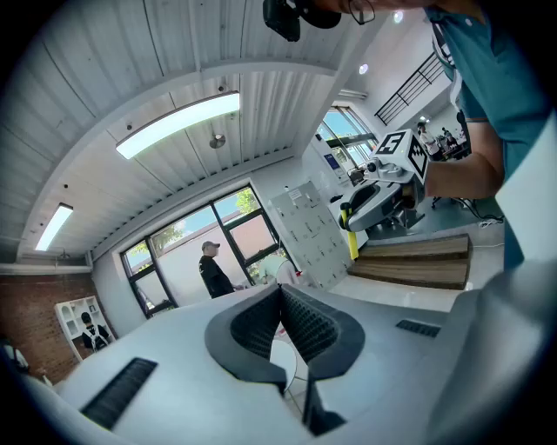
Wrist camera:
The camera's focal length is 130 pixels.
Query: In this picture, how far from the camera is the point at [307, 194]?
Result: In this image, the depth of the point at [307, 194] is roughly 2738 mm.
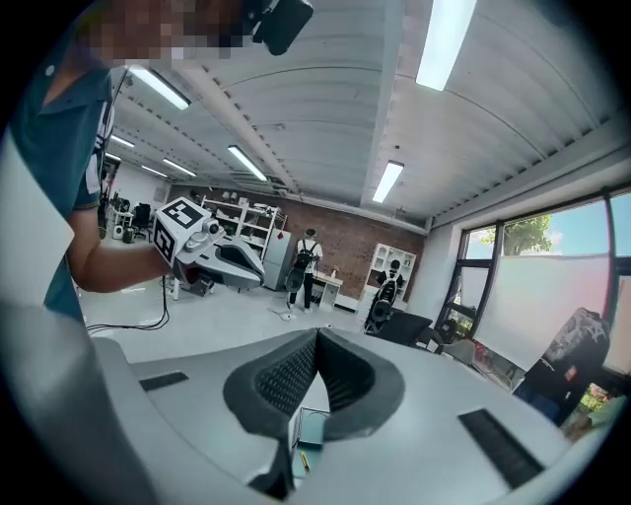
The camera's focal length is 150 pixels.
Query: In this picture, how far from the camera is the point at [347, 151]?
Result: In this image, the depth of the point at [347, 151] is roughly 2360 mm.
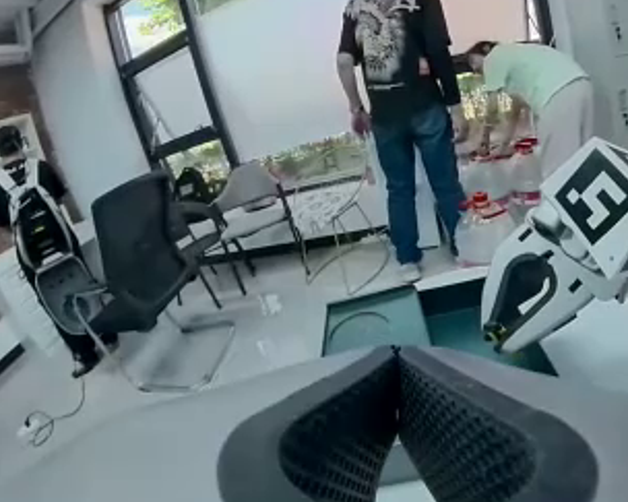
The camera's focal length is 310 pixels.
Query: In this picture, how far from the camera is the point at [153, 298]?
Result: In this image, the depth of the point at [153, 298] is roughly 1561 mm.
